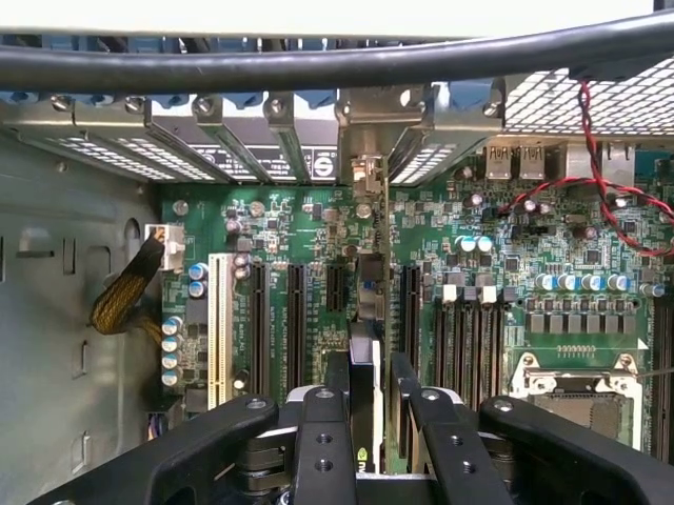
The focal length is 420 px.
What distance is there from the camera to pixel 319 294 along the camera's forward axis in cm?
22.9

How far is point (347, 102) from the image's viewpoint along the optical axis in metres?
0.12

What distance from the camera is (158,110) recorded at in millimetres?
118

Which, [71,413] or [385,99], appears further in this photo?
[71,413]

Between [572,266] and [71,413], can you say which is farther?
[572,266]

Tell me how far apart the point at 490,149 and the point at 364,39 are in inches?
5.99

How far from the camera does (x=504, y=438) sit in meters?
0.10

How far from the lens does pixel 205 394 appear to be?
0.726ft

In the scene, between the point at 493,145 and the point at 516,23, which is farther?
the point at 493,145

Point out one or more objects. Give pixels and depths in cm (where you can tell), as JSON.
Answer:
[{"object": "thick black cable", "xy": [316, 63]}, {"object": "gpu", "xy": [364, 370], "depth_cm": 14.2}, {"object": "yellow-sleeved cable", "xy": [122, 295]}, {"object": "motherboard", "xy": [506, 242], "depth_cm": 22.9}, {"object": "red-black twisted wire", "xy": [600, 185]}, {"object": "CPU socket", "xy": [574, 384], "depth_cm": 22.9}]

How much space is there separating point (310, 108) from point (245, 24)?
0.04 metres

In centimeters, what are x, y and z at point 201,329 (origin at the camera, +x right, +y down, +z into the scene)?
(-7.4, 4.0, 22.7)

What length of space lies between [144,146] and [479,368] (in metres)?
0.20

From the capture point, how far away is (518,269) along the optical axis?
22.9 centimetres

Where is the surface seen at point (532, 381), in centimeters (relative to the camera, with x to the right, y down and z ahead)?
(10.8, 6.8, 22.6)

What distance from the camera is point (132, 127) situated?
11.7cm

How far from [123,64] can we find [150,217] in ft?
0.54

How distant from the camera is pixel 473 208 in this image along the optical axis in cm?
22.8
